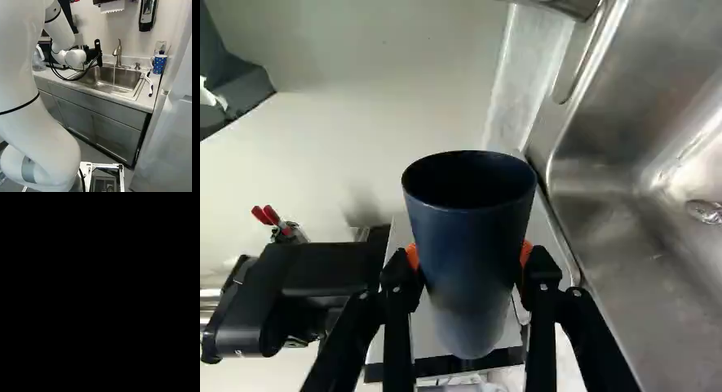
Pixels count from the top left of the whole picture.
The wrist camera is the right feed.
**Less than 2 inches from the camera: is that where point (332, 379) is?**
No

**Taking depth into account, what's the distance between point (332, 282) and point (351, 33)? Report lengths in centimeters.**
It comes to 49.6 centimeters.

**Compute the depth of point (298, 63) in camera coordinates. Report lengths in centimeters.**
About 34.5 centimeters from the camera.

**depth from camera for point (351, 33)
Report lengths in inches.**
12.7 inches, roughly.

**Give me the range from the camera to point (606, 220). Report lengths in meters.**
Close to 0.350 meters.

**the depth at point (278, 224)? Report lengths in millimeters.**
Somewhere near 489 millimeters.

